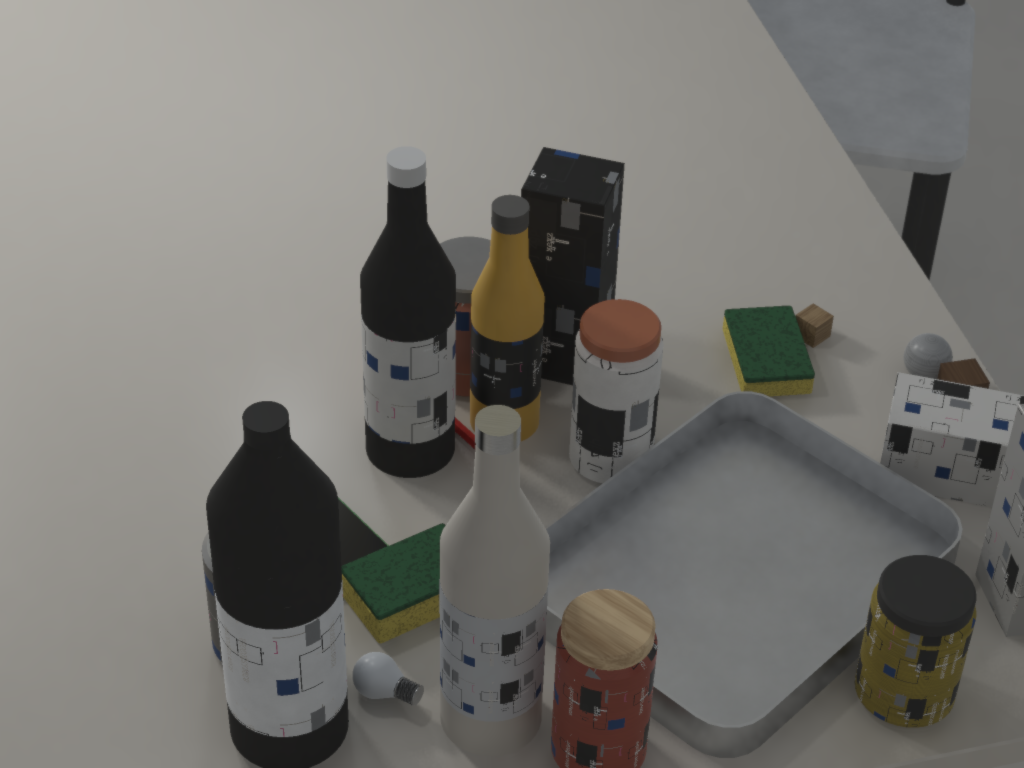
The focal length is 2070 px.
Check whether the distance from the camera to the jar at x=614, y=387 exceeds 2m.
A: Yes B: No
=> B
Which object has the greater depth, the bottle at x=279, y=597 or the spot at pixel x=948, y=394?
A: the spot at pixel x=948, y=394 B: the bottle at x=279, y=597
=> A
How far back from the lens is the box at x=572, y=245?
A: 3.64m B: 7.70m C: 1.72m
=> C
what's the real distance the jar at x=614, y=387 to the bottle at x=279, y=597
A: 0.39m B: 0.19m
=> A
